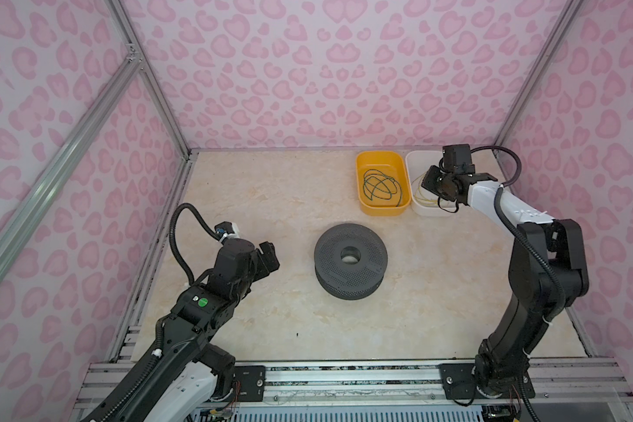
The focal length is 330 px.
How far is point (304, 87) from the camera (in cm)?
106.9
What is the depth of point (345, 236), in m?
0.922
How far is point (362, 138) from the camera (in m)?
1.231
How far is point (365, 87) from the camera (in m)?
1.073
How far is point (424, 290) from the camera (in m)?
0.893
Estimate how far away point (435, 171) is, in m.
0.886
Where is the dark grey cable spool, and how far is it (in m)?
(340, 279), 0.844 m
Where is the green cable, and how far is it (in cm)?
(376, 183), 111.1 cm
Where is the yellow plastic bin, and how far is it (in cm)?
(383, 178), 111.9 cm
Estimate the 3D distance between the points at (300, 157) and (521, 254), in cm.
82.6
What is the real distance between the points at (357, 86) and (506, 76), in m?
0.471
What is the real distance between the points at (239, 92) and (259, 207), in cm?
38.4
